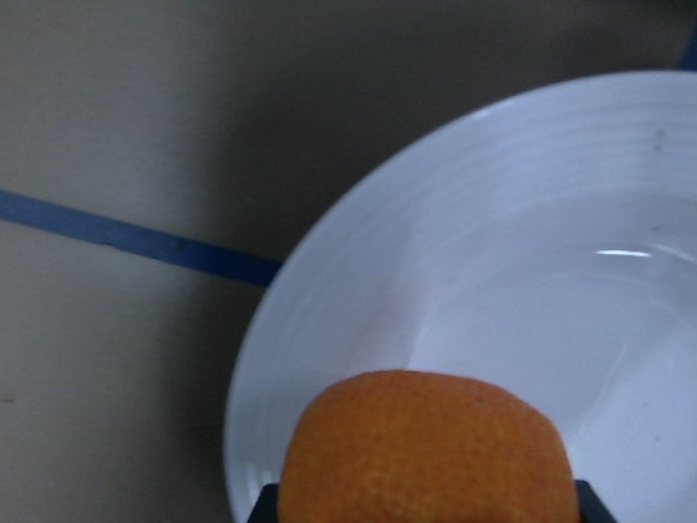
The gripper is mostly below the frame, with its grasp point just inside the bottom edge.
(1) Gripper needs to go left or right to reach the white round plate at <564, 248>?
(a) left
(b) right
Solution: b
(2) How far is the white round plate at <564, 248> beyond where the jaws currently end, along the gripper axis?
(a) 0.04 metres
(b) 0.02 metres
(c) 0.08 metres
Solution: b
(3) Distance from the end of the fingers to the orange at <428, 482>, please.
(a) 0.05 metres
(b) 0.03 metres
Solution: a
